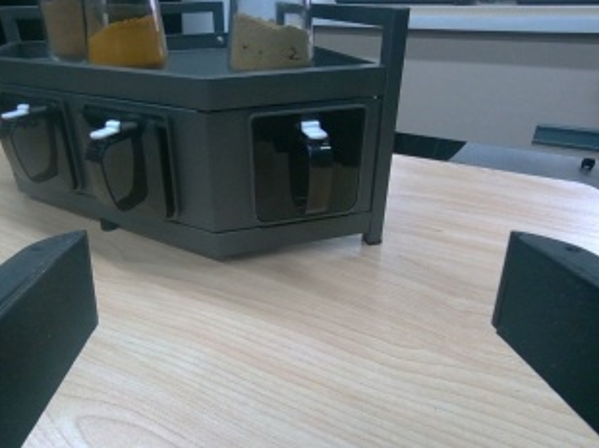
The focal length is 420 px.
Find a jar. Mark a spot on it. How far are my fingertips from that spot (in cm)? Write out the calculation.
Where the fingertips would meet: pixel (290, 241), depth ≈ 11.2 cm
Jar: pixel (269, 16), depth ≈ 34.5 cm
Forward = object depth − fingertip depth = 34.5 − 11.2 = 23.3 cm
Right of the fingertips ≈ 0.2 cm
Down from the fingertips ≈ -17.2 cm
Straight-line distance = √(forward² + right² + down²) = √(23.3² + 0.2² + (-17.2)²) = 29.0 cm
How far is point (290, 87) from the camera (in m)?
0.33
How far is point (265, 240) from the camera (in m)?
0.39
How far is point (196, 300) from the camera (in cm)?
33.1
